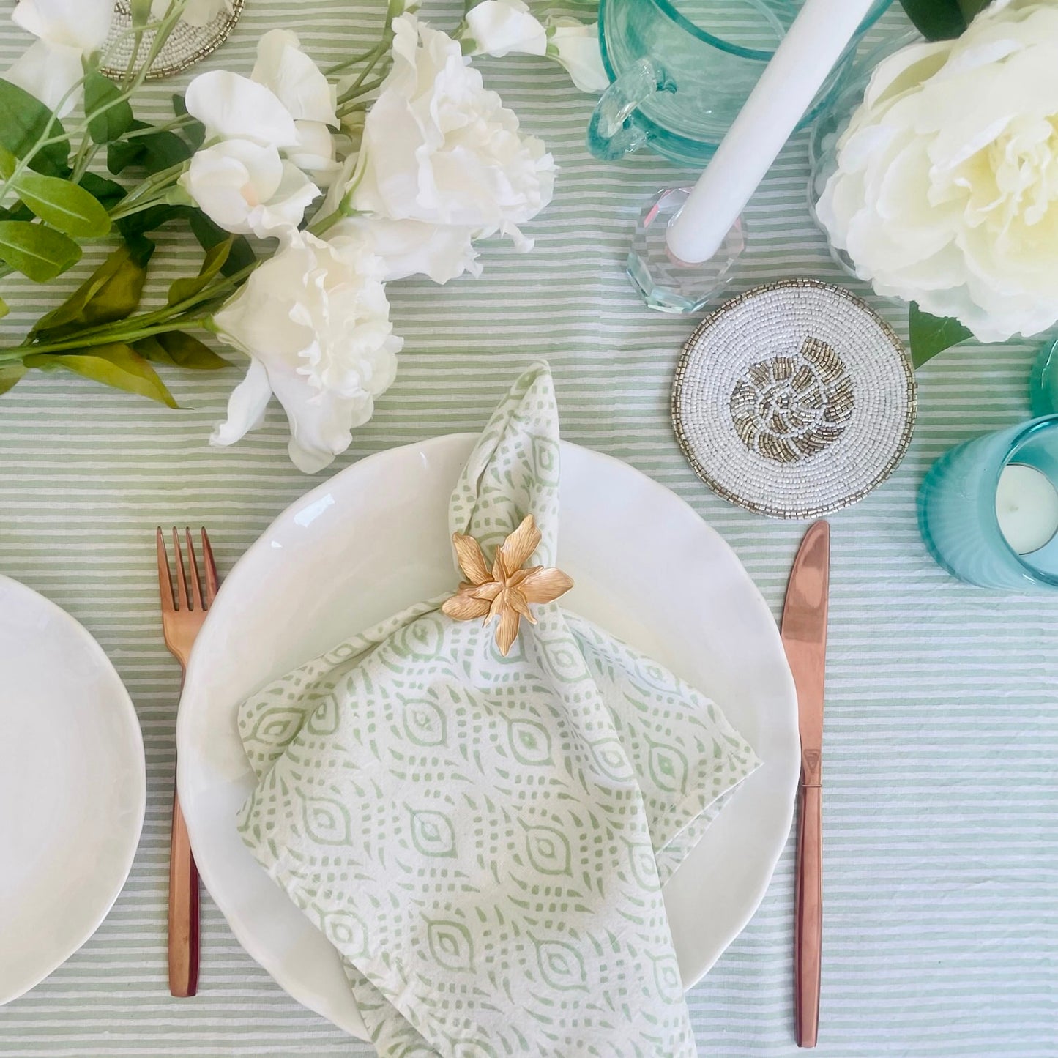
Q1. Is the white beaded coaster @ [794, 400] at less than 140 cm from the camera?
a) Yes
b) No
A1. a

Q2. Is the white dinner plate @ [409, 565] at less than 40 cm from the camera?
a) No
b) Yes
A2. a

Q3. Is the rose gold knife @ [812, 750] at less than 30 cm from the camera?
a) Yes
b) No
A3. b

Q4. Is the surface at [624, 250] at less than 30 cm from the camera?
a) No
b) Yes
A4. a

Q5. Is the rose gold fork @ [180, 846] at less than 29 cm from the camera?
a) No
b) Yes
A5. a

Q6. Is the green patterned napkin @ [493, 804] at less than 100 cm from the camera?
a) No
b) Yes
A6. b

